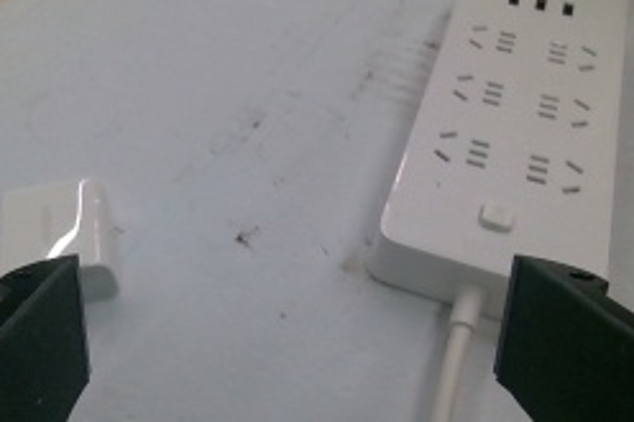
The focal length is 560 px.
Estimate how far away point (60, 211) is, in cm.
24.2
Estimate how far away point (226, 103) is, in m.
0.309
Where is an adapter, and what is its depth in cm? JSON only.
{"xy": [60, 236], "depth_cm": 23.5}
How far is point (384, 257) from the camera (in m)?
0.225
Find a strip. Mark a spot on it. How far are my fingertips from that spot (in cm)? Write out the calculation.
Where the fingertips would meet: pixel (290, 318), depth ≈ 11.4 cm
Strip: pixel (512, 116), depth ≈ 25.6 cm
Ahead = object depth - fingertip depth = 25.6 - 11.4 = 14.2 cm
Right of the fingertips ≈ 11.5 cm
Down from the fingertips ≈ -8.4 cm
Distance = sqrt(ahead^2 + right^2 + down^2) = sqrt(14.2^2 + 11.5^2 + (-8.4)^2) = 20.1 cm
